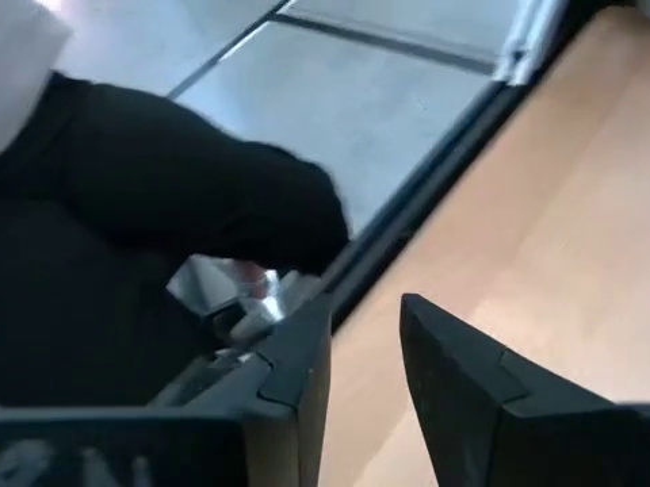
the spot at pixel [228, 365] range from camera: 19.9 cm
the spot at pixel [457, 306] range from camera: 20.9 cm
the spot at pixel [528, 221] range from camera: 22.5 cm
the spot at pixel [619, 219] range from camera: 21.2 cm
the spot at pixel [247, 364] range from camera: 6.7 cm
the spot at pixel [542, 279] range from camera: 20.5 cm
